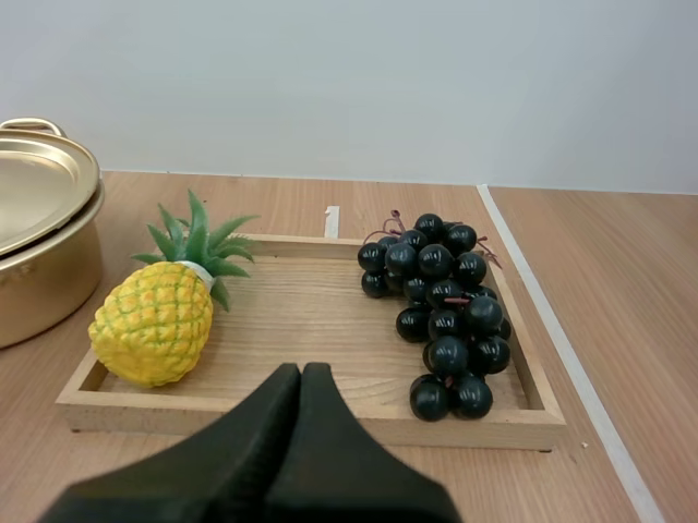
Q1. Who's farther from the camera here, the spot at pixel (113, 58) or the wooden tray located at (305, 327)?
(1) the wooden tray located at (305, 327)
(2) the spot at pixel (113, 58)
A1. 2

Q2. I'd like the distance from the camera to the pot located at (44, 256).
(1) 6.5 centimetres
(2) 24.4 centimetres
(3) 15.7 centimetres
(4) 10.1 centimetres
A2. 2

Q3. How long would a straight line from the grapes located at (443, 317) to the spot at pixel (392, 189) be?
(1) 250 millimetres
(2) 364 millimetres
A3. 1

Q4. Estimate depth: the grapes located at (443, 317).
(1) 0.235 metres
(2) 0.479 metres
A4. 1

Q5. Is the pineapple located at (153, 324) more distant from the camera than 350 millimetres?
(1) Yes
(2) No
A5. 2

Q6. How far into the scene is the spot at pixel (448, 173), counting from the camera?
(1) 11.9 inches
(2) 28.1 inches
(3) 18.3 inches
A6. 3

